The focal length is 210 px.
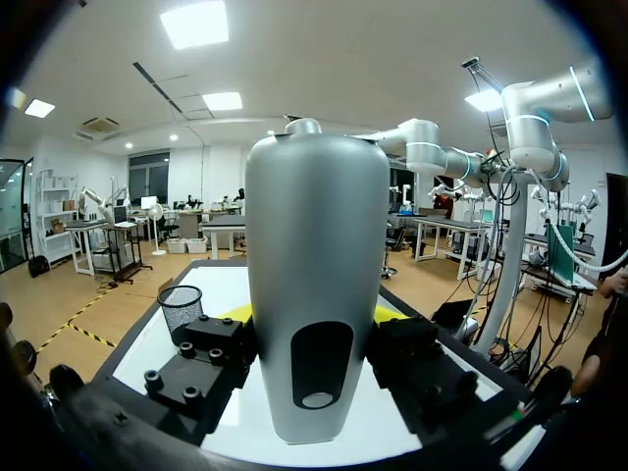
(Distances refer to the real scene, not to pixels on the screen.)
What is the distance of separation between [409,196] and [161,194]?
683.5cm

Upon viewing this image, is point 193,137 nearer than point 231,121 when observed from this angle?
No

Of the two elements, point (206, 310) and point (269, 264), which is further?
point (206, 310)

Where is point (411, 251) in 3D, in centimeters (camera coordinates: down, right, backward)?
(48.6, 205.4, -401.1)

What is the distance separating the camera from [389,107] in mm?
2951

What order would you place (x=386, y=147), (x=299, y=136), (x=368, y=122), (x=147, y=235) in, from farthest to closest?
1. (x=147, y=235)
2. (x=368, y=122)
3. (x=386, y=147)
4. (x=299, y=136)

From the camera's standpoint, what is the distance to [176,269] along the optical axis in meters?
2.55

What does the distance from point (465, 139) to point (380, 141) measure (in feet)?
16.11

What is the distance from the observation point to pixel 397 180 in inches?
204.04

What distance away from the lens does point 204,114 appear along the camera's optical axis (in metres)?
3.00

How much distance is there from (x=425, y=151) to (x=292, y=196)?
2.208 ft

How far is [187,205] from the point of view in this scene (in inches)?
154.02

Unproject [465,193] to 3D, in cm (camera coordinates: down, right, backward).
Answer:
(-57.3, 249.8, -272.1)

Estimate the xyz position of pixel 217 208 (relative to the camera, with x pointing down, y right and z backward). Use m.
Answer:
(-0.412, -1.979, -3.926)

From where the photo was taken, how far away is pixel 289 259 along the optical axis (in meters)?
0.07

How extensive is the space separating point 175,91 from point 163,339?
3.22m

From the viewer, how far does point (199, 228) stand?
379.5cm

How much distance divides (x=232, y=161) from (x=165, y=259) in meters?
3.02

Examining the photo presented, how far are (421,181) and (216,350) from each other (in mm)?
6132

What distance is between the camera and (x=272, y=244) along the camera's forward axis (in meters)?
0.07

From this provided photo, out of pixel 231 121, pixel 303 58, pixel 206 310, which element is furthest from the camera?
pixel 231 121

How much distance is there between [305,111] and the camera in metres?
3.37
